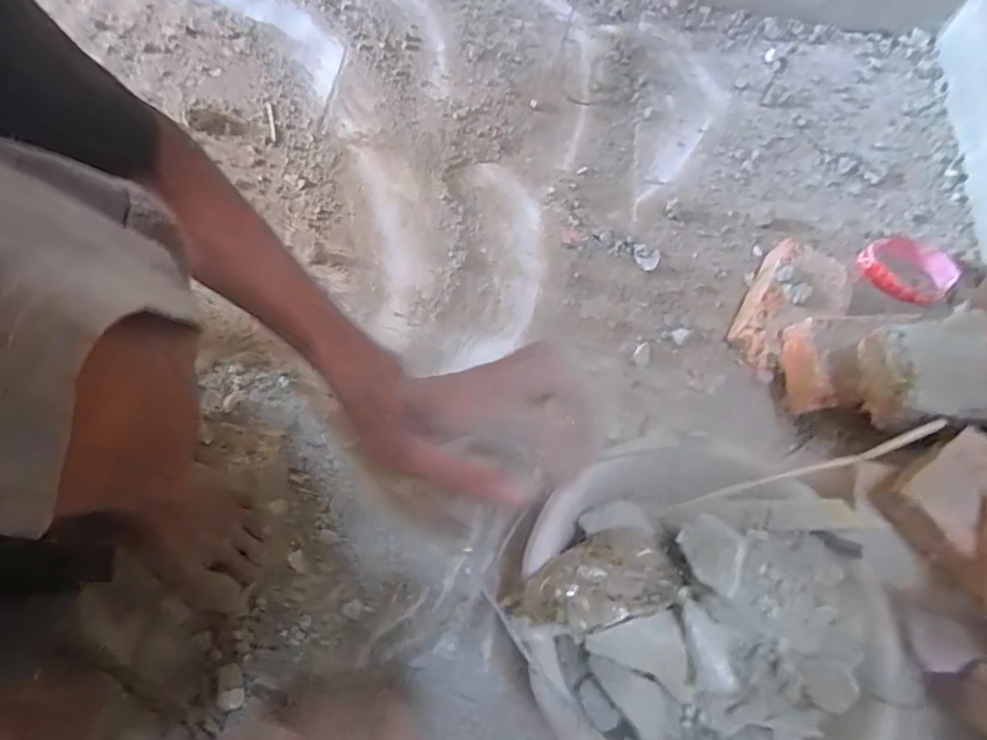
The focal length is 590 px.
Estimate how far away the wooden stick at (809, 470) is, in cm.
41.6
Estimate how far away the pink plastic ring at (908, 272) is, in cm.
68.3
